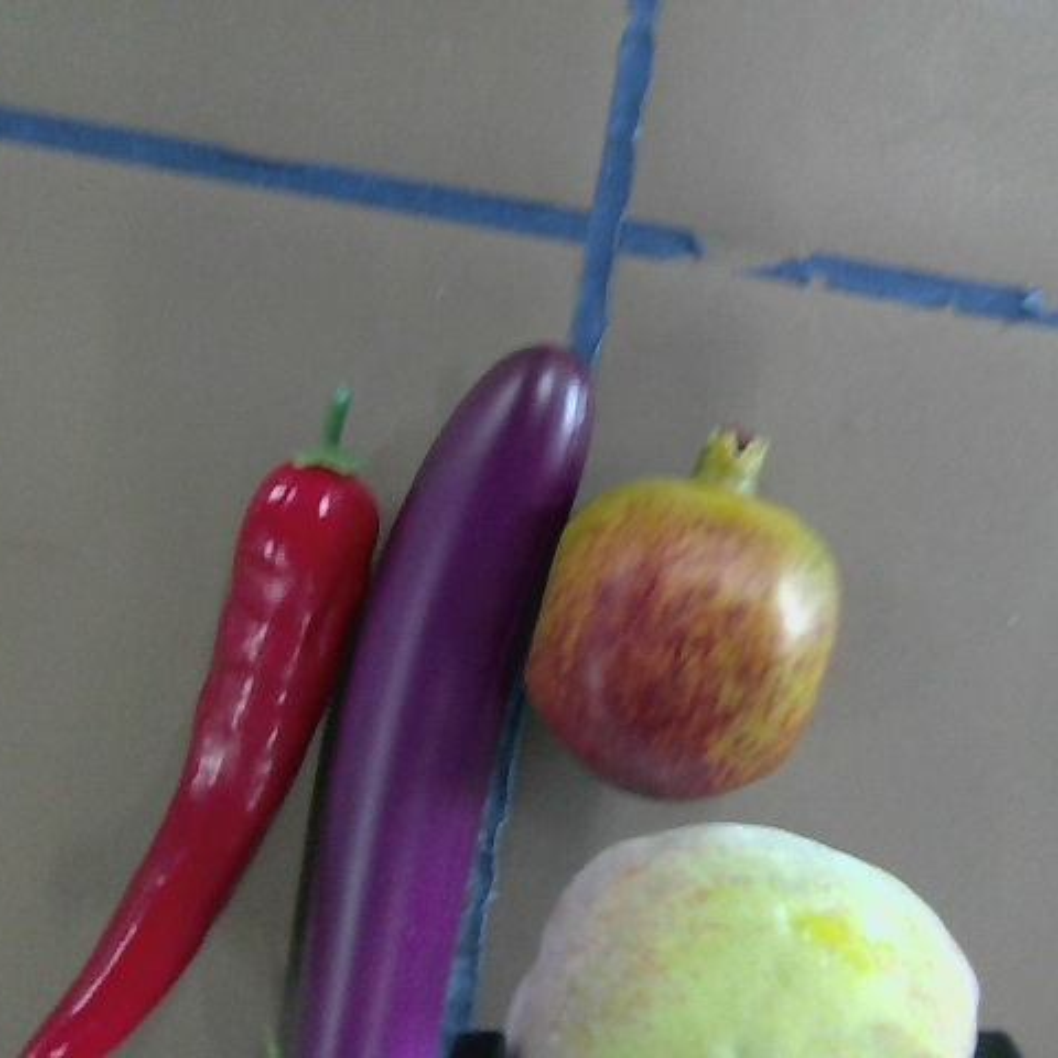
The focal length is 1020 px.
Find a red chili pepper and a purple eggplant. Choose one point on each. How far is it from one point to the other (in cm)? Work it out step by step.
Red chili pepper: pixel (307, 541), depth ≈ 25.6 cm
Purple eggplant: pixel (472, 541), depth ≈ 24.8 cm
Difference in the image plane ≈ 4.3 cm
Depth difference = 25.6 − 24.8 = 0.8 cm
Distance = √(difference in the image plane² + depth difference²) = √(4.3² + 0.8²) = 4.4 cm
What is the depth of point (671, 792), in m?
0.232
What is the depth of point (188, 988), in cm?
28.5
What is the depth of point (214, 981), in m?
0.285
